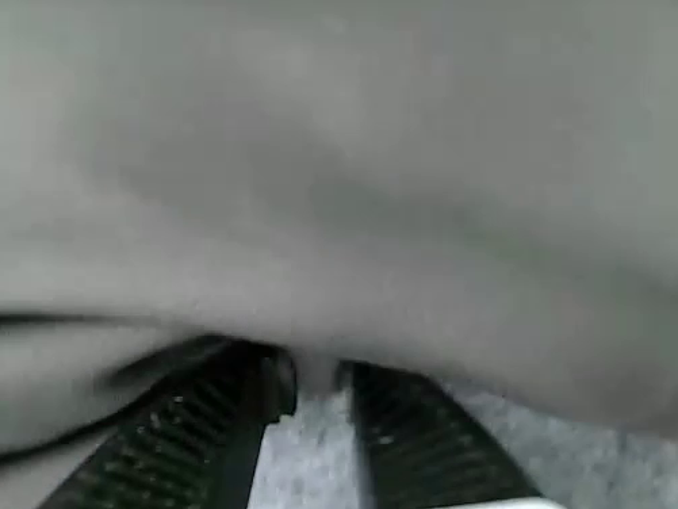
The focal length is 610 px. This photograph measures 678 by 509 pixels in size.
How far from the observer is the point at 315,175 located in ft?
0.446

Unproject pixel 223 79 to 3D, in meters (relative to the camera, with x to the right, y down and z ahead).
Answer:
(-0.025, -0.038, 0.133)

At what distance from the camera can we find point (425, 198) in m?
0.140

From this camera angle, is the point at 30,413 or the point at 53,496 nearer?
the point at 53,496

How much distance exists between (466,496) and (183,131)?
0.090m

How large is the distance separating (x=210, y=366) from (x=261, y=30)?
0.076m

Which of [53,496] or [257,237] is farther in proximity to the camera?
[257,237]

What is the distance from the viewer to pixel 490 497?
0.105 metres

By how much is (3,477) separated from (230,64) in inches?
4.16

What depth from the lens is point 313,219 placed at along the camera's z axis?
0.134m

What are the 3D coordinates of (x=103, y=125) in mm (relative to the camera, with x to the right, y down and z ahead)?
(-50, -27, 128)

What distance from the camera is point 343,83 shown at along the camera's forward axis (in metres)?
0.137

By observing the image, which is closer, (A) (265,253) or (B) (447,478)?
(B) (447,478)

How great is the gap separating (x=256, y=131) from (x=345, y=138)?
0.020 m

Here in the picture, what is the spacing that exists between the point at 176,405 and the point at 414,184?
7.0 cm

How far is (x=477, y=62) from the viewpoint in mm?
141

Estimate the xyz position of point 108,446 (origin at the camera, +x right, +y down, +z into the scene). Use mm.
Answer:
(-42, 35, 113)

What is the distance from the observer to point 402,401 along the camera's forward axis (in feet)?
0.435

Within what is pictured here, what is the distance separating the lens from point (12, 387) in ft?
0.429

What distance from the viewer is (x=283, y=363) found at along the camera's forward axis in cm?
14.8

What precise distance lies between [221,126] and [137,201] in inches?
0.95
